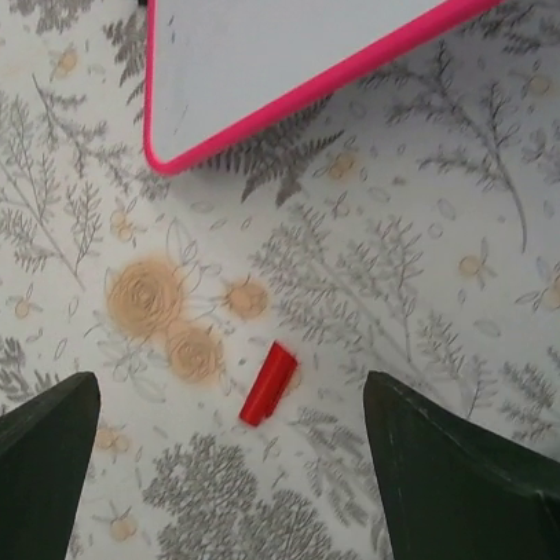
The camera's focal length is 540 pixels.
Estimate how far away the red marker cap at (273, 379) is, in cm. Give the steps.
True size ≈ 3.9 cm
Endpoints: (252, 424), (287, 350)
Size in pixels = sqrt((287 - 252)^2 + (424 - 350)^2) = 82 px
Distance from the camera = focal length * true size / size in pixels = 540 * 3.9 / 82 = 25.7 cm
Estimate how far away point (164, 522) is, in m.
0.274
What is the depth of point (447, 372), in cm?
24.5
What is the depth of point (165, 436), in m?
0.278
